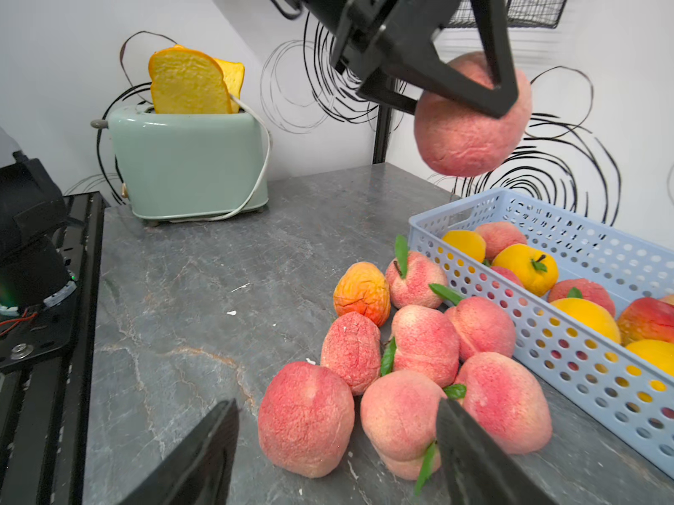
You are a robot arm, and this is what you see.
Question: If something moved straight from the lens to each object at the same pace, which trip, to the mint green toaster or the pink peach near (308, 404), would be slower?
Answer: the mint green toaster

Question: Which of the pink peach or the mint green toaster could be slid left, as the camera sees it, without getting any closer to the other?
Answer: the mint green toaster

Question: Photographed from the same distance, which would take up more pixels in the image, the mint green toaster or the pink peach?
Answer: the mint green toaster

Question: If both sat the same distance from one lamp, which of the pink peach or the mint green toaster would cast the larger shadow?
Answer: the mint green toaster

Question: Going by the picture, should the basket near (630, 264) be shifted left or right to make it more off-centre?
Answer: right

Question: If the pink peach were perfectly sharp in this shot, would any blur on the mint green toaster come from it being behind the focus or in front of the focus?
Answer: behind the focus

